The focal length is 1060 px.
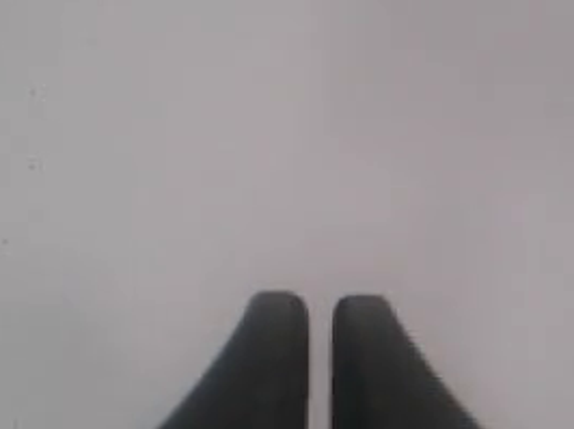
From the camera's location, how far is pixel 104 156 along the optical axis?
0.60 metres

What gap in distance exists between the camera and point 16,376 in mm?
624

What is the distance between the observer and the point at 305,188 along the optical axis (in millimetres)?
599

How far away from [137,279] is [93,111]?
0.322 feet

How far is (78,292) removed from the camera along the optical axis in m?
0.61

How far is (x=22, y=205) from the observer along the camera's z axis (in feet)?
1.99

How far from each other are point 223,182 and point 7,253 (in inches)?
5.05

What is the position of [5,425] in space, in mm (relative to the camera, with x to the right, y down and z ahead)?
(-160, 119, 629)

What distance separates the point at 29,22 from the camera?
593 mm

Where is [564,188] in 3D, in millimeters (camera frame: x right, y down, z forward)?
(156, -14, 592)

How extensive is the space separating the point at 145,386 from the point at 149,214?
9.9 cm

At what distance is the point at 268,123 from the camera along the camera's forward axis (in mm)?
595

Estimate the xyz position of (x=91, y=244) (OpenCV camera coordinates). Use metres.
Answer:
(-0.110, 0.016, 0.609)

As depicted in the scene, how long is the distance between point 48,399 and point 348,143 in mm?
225

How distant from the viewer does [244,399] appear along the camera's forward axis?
9.1 cm

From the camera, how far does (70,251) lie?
61.1cm
